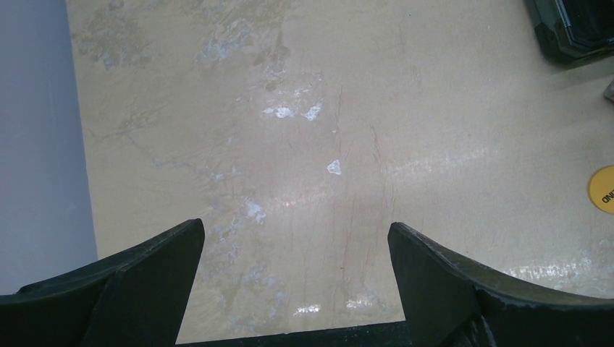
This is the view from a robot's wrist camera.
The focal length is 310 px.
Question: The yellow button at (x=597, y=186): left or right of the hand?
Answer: Right, no doubt.

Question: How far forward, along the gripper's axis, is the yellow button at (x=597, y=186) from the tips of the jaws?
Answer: 0.116 m along the approach axis.

